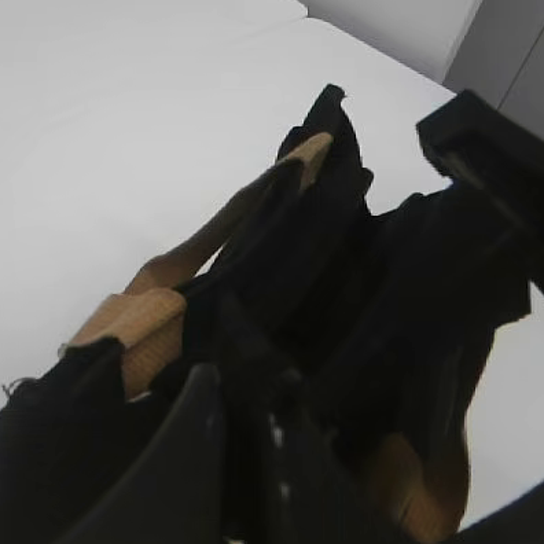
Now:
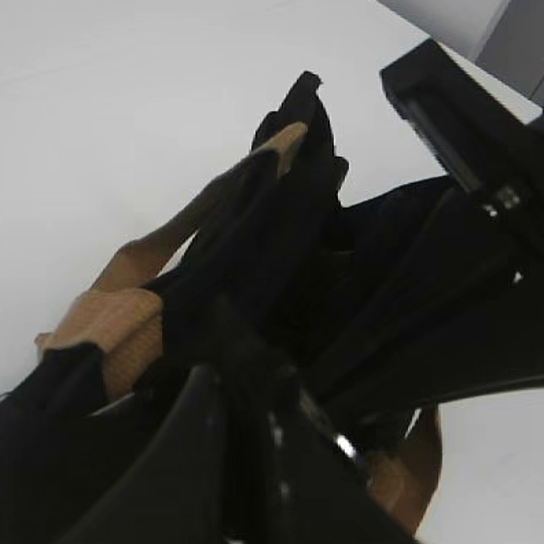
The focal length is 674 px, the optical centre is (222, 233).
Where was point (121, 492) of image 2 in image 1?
on the gripper
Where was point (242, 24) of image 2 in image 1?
[207, 56]
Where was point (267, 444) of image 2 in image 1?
on the gripper
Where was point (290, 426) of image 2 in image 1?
on the gripper
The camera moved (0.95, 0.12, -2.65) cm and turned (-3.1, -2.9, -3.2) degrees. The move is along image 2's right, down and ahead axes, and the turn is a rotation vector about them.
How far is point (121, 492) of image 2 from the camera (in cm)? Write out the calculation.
Match in image 1: it moves with the camera, so can't triangulate
Depth by eye ≈ 7.9 cm
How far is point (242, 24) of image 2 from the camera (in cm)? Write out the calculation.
Match in image 1: (207, 56)
Lens distortion: small
With the camera's turn undone = (207, 56) rotated by (3.1, 2.9, 3.2) degrees = (252, 17)
Disparity in x = 252 - 242 = 10 px
Pixels from centre = 252 - 222 = 30 px
Depth = (focal length · move right - pixels from centre · move ahead) / disparity = (674 · 0.95 - 30 · (-2.65)) / 10 = (640.3 - (-79.5)) / 10 = 719.8 / 10 = 72.0 cm
